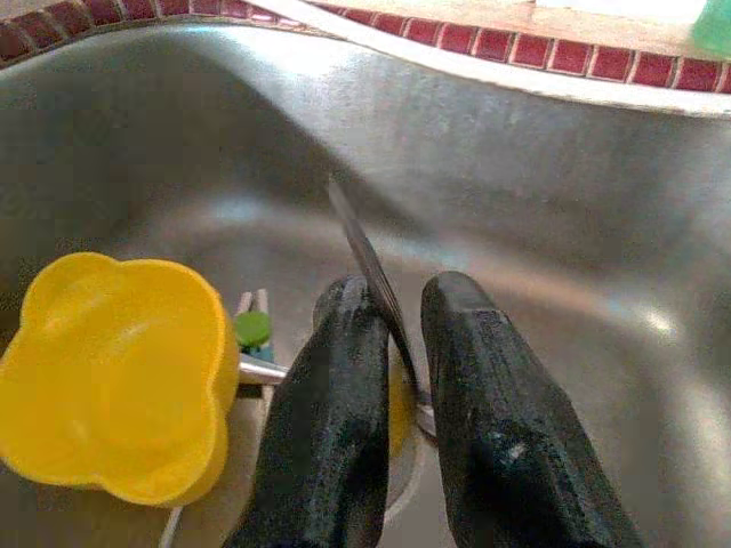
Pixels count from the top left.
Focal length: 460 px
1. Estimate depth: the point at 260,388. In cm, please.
26.3 cm
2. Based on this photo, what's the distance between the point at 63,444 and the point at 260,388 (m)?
0.097 m
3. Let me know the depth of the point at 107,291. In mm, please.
238 mm
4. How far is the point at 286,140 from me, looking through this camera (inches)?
11.7 in
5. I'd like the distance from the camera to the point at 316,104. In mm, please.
273 mm
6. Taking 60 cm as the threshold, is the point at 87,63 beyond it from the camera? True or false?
false
